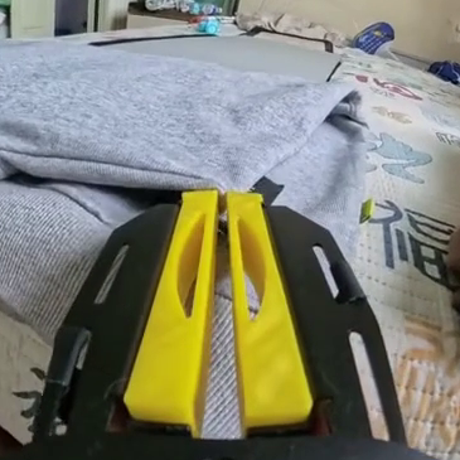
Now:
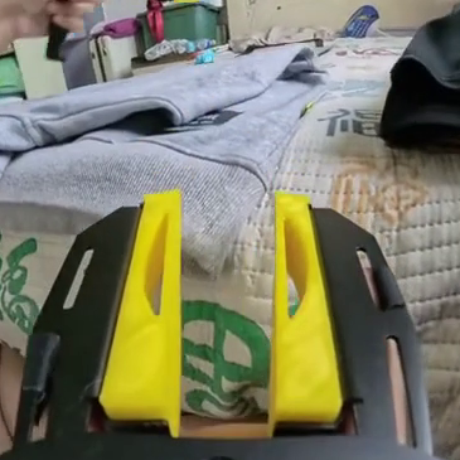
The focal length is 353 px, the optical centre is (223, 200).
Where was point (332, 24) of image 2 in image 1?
[344, 30]
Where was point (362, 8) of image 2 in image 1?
[379, 23]
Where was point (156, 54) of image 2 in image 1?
[157, 6]
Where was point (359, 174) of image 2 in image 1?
[426, 361]
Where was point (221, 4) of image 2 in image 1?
out of view
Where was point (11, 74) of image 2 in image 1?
out of view
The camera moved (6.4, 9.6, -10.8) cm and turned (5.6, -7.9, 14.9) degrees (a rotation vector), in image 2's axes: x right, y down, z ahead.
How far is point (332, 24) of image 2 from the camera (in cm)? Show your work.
Same point in image 1: (344, 30)
Lens distortion: too large to triangulate
Estimated depth ≈ 258.4 cm
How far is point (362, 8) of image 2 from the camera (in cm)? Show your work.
Same point in image 1: (379, 23)
Lens distortion: too large to triangulate
Estimated depth ≈ 243.2 cm
